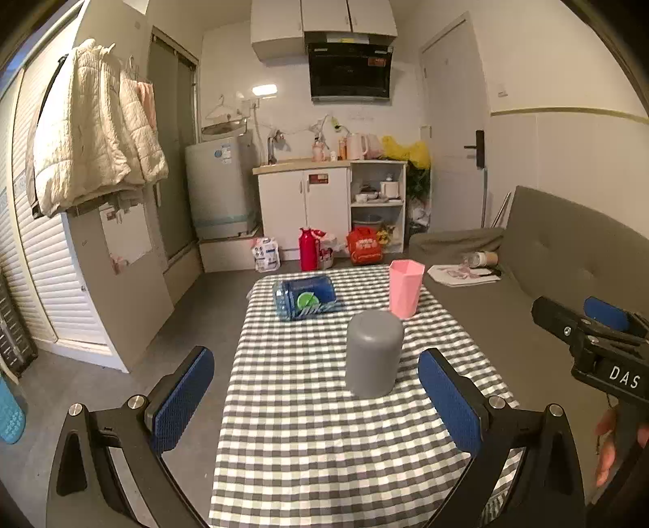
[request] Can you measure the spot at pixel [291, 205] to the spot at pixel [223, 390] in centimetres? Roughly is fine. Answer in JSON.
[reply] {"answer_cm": 144}
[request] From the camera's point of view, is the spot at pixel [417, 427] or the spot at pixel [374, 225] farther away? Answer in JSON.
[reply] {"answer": "spot at pixel [374, 225]"}
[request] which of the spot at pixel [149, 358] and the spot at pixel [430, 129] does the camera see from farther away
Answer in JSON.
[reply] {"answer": "spot at pixel [430, 129]"}
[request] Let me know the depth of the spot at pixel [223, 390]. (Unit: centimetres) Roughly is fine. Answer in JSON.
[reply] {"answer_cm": 89}
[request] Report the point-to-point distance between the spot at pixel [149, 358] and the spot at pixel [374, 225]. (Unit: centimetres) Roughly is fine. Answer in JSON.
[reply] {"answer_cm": 188}
